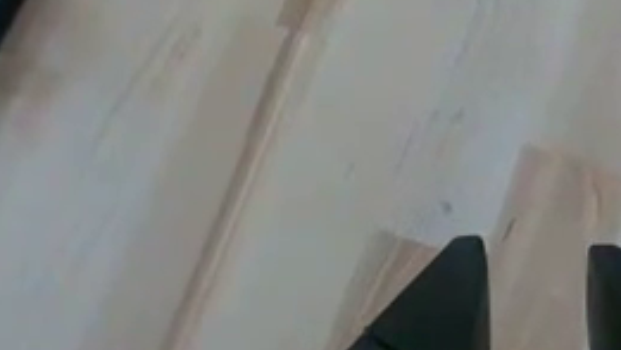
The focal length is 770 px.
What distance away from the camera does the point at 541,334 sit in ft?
0.87

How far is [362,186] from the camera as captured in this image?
29.4 cm

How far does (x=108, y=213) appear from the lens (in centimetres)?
31.4

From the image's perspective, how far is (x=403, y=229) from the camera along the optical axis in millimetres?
287

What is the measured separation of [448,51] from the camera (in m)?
0.30

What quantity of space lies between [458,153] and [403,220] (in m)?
0.03

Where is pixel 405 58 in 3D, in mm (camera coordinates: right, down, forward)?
(38, -46, 302)

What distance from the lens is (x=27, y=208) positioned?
1.057 ft

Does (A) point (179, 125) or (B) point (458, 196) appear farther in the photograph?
(A) point (179, 125)

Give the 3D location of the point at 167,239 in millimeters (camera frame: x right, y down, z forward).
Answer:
(-51, 24, 307)

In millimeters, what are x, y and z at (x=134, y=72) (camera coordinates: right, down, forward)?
(-68, -41, 326)

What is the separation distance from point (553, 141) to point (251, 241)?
11.9 cm

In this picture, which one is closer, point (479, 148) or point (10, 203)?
point (479, 148)

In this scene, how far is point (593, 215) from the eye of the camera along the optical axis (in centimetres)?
27.1

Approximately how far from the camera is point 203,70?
320mm

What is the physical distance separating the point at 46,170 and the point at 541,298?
196 mm

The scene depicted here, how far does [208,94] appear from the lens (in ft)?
1.04

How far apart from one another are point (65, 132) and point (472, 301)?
0.27 metres

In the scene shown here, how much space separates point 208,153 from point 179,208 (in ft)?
0.08

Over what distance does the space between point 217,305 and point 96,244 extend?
2.09 inches
